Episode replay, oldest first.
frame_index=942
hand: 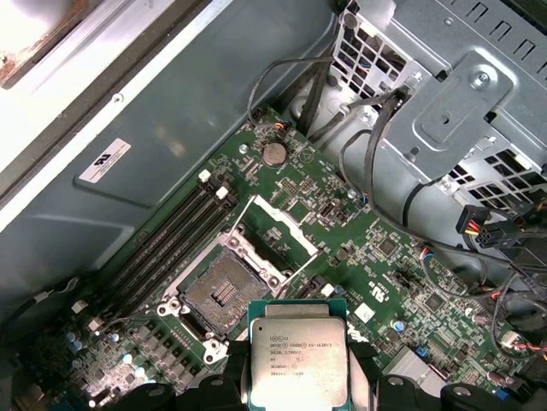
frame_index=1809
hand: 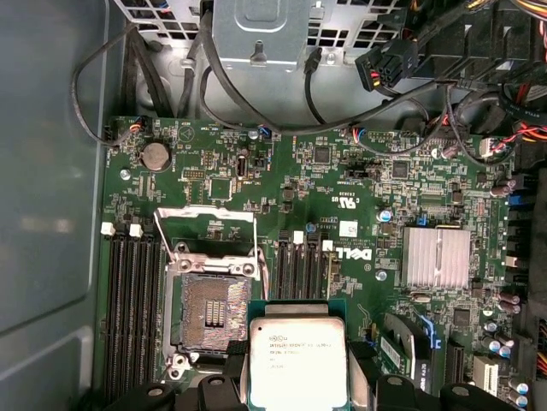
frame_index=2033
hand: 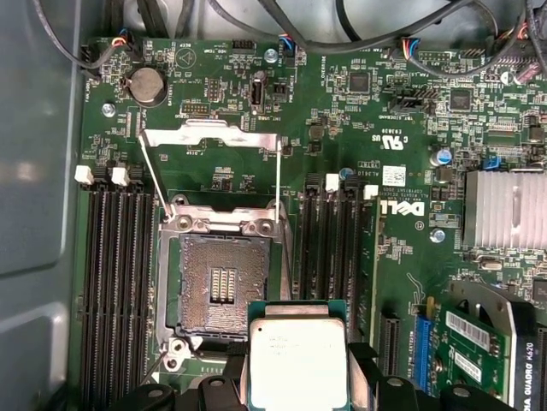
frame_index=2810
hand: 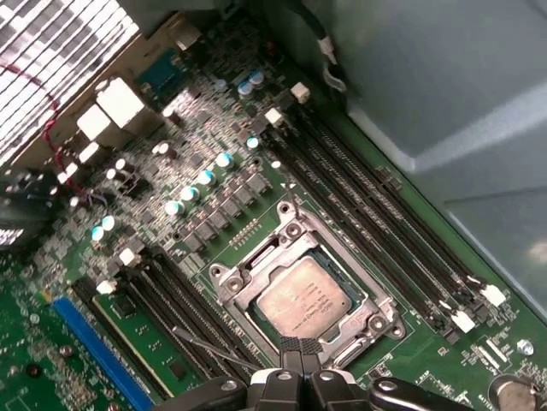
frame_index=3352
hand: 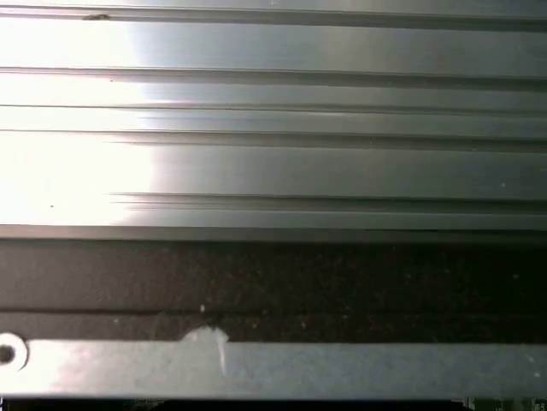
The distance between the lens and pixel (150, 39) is 8 in.
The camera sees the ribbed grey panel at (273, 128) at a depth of 8 in.
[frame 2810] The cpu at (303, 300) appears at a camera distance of 7 in.
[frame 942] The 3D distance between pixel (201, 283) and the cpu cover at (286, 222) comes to 3 in.
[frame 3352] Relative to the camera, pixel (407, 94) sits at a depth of 8 in.
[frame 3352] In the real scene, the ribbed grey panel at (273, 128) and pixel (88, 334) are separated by 7 in, point to point.
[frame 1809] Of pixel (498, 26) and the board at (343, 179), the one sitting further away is the board at (343, 179).
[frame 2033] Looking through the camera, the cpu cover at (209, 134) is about 6 in away.
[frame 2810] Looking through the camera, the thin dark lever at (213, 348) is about 8 in away.
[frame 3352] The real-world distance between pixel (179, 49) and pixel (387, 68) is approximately 5 in.
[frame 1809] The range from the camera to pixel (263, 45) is 7 in.
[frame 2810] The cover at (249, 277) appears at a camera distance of 8 in.
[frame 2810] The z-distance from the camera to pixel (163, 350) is 7 in.
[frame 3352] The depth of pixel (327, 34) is 8 in.
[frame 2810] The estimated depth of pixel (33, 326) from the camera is 7 in.
